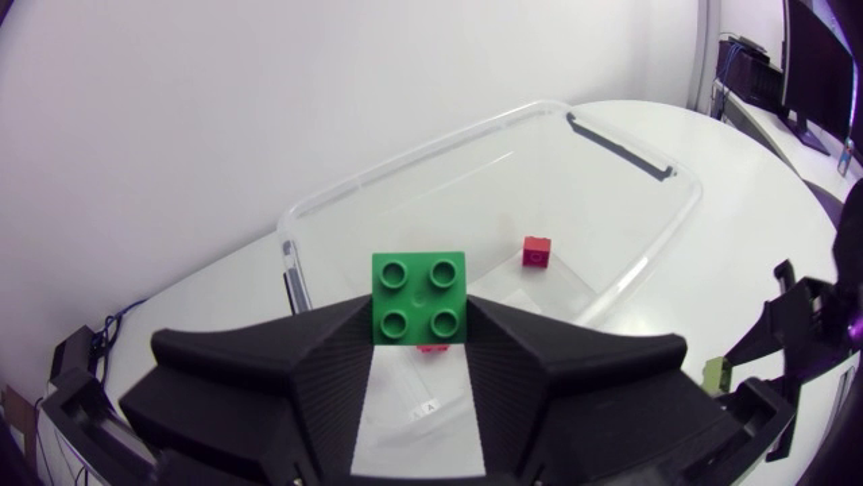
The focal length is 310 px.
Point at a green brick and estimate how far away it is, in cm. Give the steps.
Pixel: (420, 297)
Endpoints: (372, 298), (465, 298)
Size in pixels = 465 − 372 = 93 px
Physical size ≈ 3.1 cm
Distance from the camera = focal length × physical size ÷ size in pixels = 310 × 3.1 ÷ 93 = 10.3 cm
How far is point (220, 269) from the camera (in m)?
0.451
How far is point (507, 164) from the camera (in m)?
0.286
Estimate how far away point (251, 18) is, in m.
0.298
